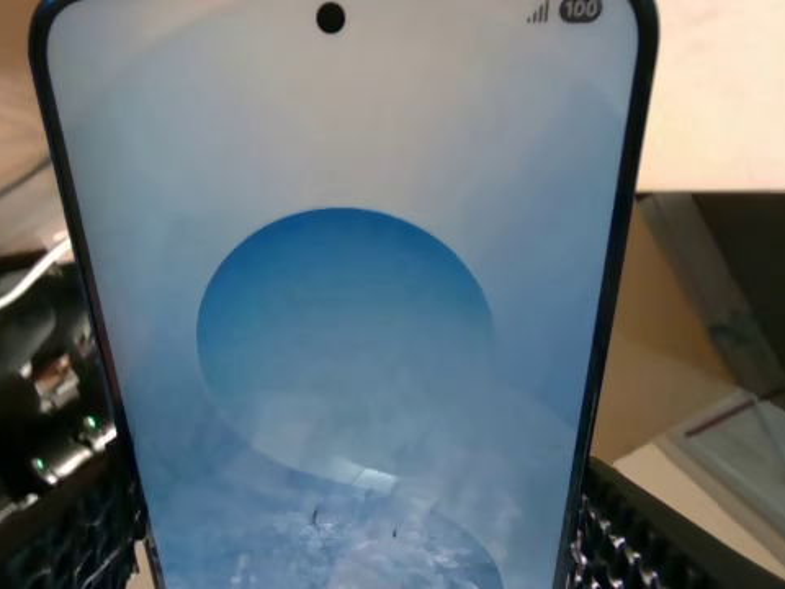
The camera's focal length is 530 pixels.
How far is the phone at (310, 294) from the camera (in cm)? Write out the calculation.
Physical size ≈ 7.7 cm
Edge pixels: (89, 294), (615, 294)
Apparent size = 615 - 89 = 526 px
Distance from the camera = focal length × physical size / apparent size = 530 × 7.7 / 526 = 7.8 cm
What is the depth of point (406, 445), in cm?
8.7
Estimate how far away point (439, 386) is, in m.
0.083
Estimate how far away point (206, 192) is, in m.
0.073
